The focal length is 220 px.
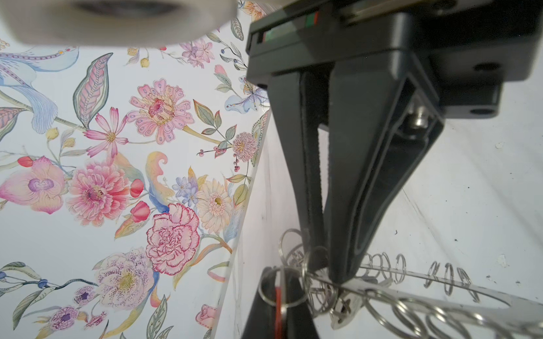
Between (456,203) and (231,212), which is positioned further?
(231,212)

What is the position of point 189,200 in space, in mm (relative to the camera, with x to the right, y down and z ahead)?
(-220, 76, 606)

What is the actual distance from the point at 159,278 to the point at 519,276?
0.643 metres

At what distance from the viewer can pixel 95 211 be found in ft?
1.573

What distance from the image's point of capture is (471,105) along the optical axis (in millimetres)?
82

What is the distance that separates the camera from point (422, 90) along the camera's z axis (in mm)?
71

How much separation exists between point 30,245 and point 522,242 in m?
0.744

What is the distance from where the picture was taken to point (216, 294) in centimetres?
64.5

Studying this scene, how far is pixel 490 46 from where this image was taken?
0.059 metres

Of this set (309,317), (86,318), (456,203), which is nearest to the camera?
(309,317)

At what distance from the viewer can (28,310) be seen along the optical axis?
0.420 meters

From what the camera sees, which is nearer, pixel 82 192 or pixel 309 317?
pixel 309 317

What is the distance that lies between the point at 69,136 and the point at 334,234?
0.568 meters

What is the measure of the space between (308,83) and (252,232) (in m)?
0.557

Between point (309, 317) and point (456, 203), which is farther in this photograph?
point (456, 203)

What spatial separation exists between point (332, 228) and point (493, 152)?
0.347m

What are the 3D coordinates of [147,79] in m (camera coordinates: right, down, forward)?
(-0.303, -0.209, 0.541)

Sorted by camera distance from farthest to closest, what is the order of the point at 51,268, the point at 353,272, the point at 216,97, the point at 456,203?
1. the point at 216,97
2. the point at 51,268
3. the point at 456,203
4. the point at 353,272

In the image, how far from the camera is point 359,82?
0.065 m

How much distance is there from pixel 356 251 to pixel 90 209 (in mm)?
558

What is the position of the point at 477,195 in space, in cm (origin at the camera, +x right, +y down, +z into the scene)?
(27.7, 3.3, 28.9)

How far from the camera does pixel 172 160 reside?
581 mm

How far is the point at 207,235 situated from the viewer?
0.633 metres
